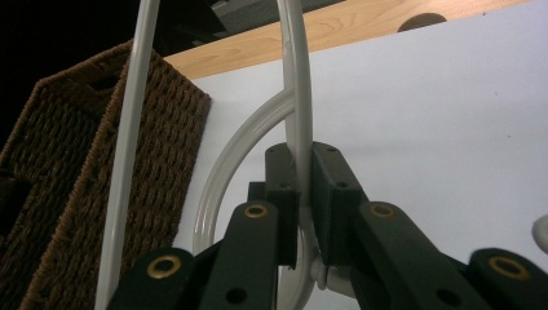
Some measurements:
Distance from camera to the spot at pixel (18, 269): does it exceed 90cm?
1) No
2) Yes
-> 1
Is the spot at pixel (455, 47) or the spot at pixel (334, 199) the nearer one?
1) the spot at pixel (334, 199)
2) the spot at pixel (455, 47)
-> 1
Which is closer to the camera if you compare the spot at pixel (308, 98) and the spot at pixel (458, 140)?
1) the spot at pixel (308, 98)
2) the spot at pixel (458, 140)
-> 1
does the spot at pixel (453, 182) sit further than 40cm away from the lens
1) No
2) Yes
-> 1
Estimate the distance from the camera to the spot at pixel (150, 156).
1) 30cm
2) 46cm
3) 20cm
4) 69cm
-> 1
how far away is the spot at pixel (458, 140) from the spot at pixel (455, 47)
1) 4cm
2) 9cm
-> 2
